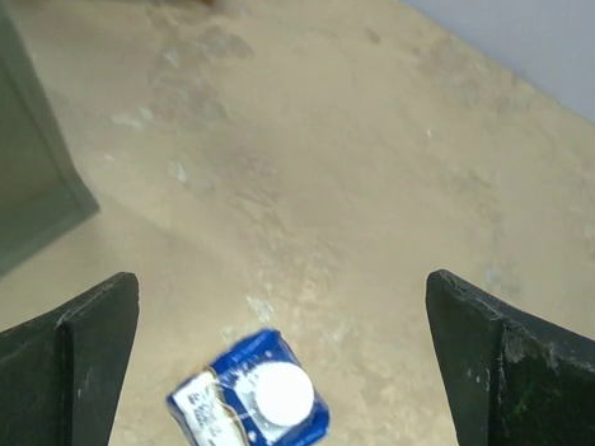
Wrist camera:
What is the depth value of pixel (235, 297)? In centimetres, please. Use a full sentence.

The distance from the camera to pixel (235, 297) is 48.0 cm.

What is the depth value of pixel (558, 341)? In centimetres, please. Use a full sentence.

The distance from the camera to pixel (558, 341) is 9.0 cm.

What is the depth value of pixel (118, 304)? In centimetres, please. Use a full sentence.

The distance from the camera to pixel (118, 304) is 13.0 cm.

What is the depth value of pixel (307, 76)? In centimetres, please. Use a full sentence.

The distance from the camera to pixel (307, 76) is 56.5 cm.

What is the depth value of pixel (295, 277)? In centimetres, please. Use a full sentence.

The distance from the camera to pixel (295, 277) is 49.8 cm.

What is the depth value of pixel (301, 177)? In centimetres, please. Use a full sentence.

The distance from the camera to pixel (301, 177) is 53.0 cm.

